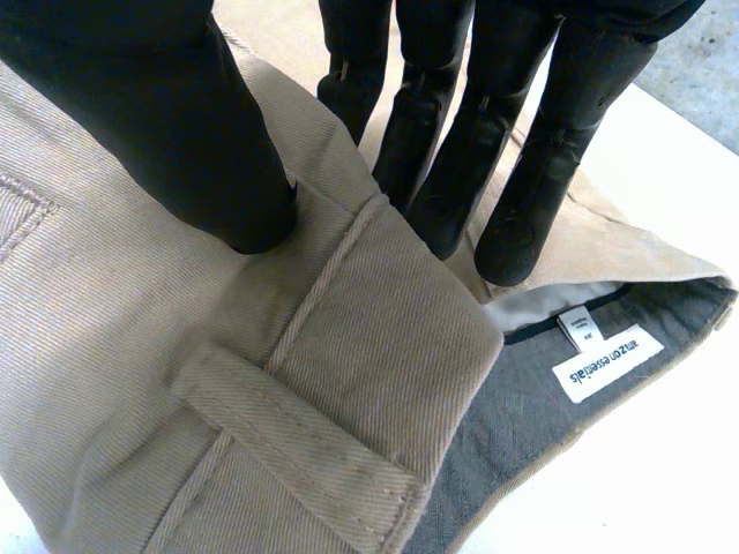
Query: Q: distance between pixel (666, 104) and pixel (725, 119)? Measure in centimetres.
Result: 6.6 centimetres.
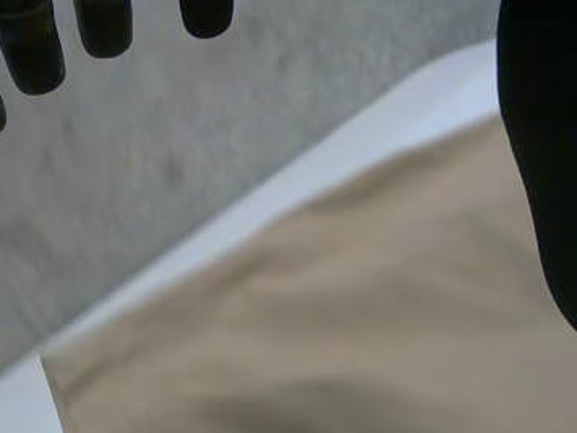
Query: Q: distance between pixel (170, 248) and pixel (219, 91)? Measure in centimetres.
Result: 19.0 centimetres.
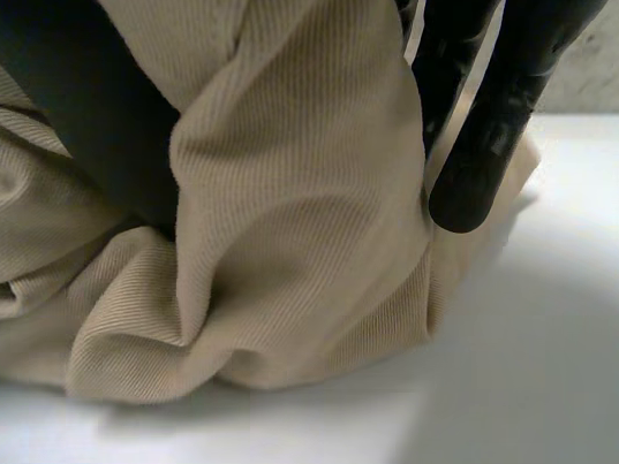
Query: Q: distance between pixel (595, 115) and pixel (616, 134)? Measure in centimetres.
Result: 5.3 centimetres.
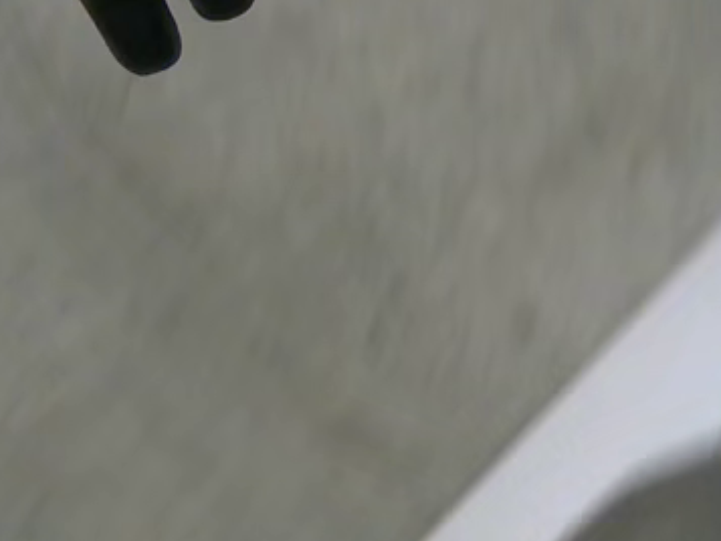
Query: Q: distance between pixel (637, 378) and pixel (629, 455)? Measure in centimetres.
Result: 11.3 centimetres.
